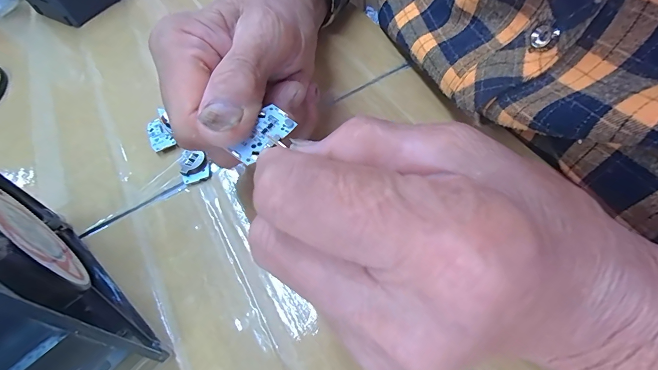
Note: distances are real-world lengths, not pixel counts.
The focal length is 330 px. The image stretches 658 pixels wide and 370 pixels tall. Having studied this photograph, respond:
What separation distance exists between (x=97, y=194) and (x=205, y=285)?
104mm

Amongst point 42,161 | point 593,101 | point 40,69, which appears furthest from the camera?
point 40,69

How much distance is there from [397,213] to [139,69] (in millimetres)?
300

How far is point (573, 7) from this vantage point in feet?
0.489

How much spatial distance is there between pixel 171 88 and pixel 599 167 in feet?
0.691

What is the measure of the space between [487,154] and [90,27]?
39.5 cm

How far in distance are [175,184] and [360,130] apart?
0.153 meters

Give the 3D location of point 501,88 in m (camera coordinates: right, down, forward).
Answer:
(0.092, -0.052, 0.177)

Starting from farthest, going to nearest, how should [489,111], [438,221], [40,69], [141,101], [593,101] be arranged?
[40,69]
[141,101]
[489,111]
[593,101]
[438,221]

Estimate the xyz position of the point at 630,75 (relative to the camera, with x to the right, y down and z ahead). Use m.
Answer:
(0.127, -0.046, 0.139)

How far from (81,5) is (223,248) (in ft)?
0.996

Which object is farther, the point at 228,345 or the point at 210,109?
the point at 228,345

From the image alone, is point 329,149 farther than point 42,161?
No

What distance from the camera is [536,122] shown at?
16.1 centimetres

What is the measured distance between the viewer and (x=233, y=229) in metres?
0.193

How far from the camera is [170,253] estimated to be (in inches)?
7.51

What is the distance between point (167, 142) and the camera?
22.9 centimetres

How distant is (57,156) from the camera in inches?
9.27

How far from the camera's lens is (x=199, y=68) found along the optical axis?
14.2 cm

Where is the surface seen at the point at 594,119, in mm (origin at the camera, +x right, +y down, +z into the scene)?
(111, -28, 138)

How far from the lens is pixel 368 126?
4.43 inches

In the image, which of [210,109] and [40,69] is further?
[40,69]

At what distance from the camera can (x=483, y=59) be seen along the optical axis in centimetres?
18.7
